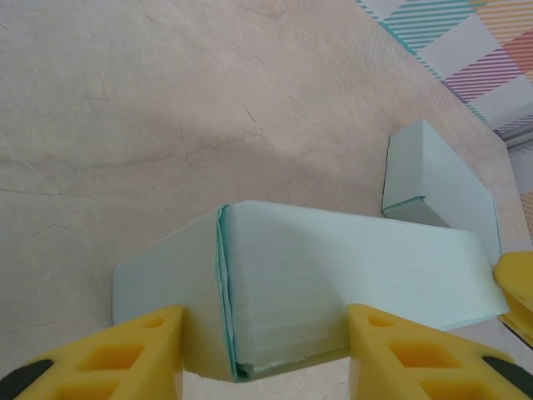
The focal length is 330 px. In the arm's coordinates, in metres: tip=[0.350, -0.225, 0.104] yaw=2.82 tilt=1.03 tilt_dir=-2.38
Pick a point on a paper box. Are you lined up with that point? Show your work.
Paper box: at (265, 275)
Spot straight below the gripper: (264, 324)
Error right in the image ≈ -0.011 m
Error up in the image ≈ 0.011 m
Image right, in the arm's axes = (cos(yaw), sin(yaw)) = (cos(2.82), sin(2.82)) = (-0.949, 0.316)
Image up, in the arm's axes = (-sin(yaw), cos(yaw)) = (-0.316, -0.949)
Move = error right × image right + error up × image up = -0.011 × (-0.949, 0.316) + 0.011 × (-0.316, -0.949) = (0.007, -0.014) m
Target = tip + move = (0.350, -0.225) + (0.007, -0.014) = (0.357, -0.239) m
Distance to move = √(0.007² + (-0.014)²) = 0.016 m
Lined up (within 0.02 m)? 0.016 < 0.02, so yes
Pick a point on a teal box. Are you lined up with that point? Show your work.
Teal box: at (431, 189)
Spot straight below the gripper: (264, 324)
Error right in the image ≈ 0.220 m
Error up in the image ≈ 0.119 m
Image right, in the arm's axes = (cos(yaw), sin(yaw)) = (cos(2.82), sin(2.82)) = (-0.949, 0.316)
Image up, in the arm's axes = (-sin(yaw), cos(yaw)) = (-0.316, -0.949)
Move = error right × image right + error up × image up = 0.220 × (-0.949, 0.316) + 0.119 × (-0.316, -0.949) = (-0.246, -0.043) m
Target = tip + move = (0.350, -0.225) + (-0.246, -0.043) = (0.104, -0.268) m
Distance to move = √((-0.246)² + (-0.043)²) = 0.250 m
Lined up (within 0.02 m)? 0.250 ≥ 0.02, so no
